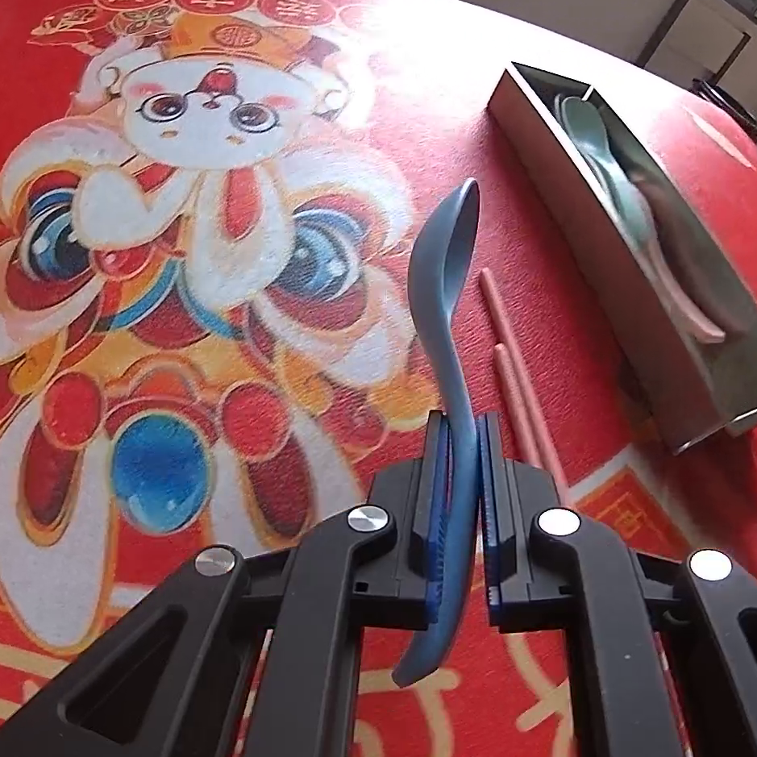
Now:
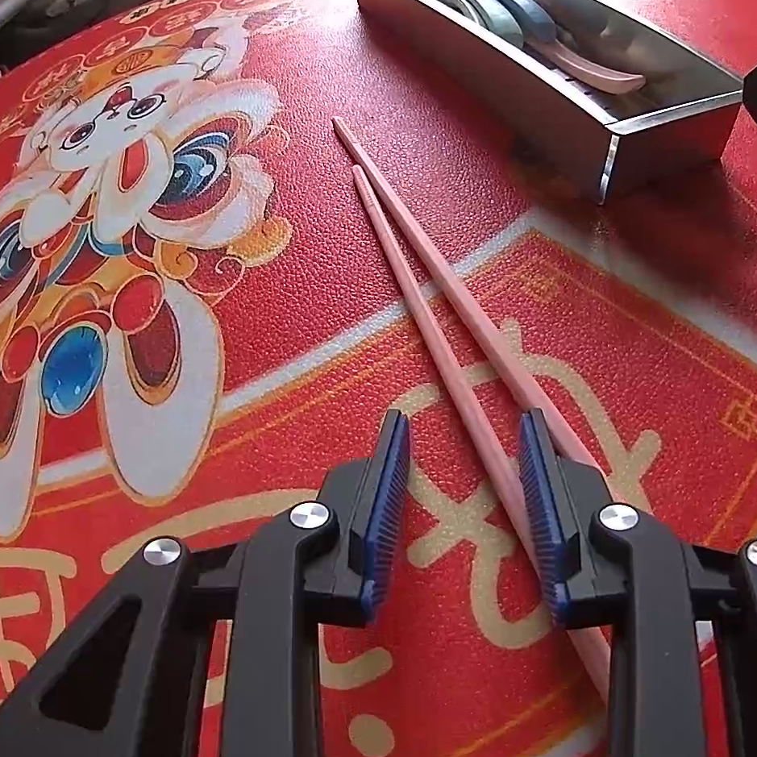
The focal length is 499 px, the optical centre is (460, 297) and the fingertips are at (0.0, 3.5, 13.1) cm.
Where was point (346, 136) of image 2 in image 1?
[493, 300]
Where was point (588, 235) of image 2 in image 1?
[661, 482]
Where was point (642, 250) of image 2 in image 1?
[692, 502]
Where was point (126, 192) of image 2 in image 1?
[232, 241]
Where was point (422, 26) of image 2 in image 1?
[563, 185]
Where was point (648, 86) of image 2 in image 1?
[725, 342]
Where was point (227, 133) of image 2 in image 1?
[359, 223]
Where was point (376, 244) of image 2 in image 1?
[512, 450]
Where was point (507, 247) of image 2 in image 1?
[609, 480]
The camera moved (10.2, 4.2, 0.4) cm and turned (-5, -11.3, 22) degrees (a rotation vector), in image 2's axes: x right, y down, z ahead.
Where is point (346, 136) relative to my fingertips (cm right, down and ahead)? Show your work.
In image 1: (493, 300)
Lens distortion: small
Corrected for the turn = (493, 300) rotated by (5, 11.3, -22) degrees = (583, 224)
Parallax in x = 583 - 346 = 237 px
Pixels from centre = 583 - 460 = 123 px
Depth = (focal length * move right - pixels from centre * move ahead) / parallax = (499 * 10.2 - 123 * 0.4) / 237 = (5089.8 - 49.2) / 237 = 5040.6 / 237 = 21.3 cm
Right of the camera: about -5.2 cm
Down from the camera: about -7.3 cm
From the fingertips = (right, down, depth) - fingertips = (-5.2, -7.3, 21.3) - (0.0, 3.5, 13.1) = (-5.2, -10.8, 8.2) cm
Would the fingertips close on that exact spot? no
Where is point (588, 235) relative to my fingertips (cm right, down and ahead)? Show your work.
In image 1: (661, 482)
Lens distortion: too large to triangulate
Depth: about 17.6 cm
Right of the camera: about 4.7 cm
Down from the camera: about -2.2 cm
From the fingertips = (right, down, depth) - fingertips = (4.7, -2.2, 17.6) - (0.0, 3.5, 13.1) = (4.7, -5.7, 4.5) cm
Would the fingertips close on that exact spot? no
